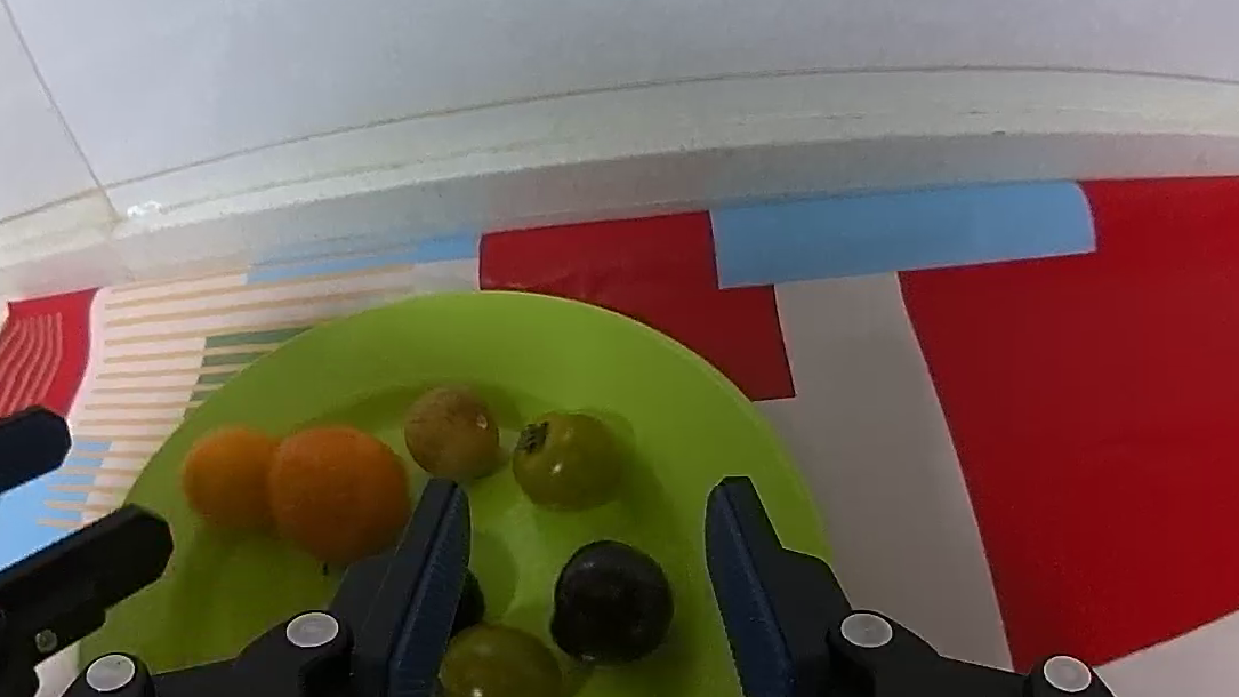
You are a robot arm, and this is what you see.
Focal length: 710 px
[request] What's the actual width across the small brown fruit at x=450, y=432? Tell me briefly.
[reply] Best guess: 2.6 centimeters.
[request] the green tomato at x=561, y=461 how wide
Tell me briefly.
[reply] Roughly 2.9 centimeters.
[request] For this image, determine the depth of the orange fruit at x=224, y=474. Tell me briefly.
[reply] Maybe 17.8 centimeters.
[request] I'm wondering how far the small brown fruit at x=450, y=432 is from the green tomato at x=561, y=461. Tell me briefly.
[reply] Somewhere around 3.5 centimeters.
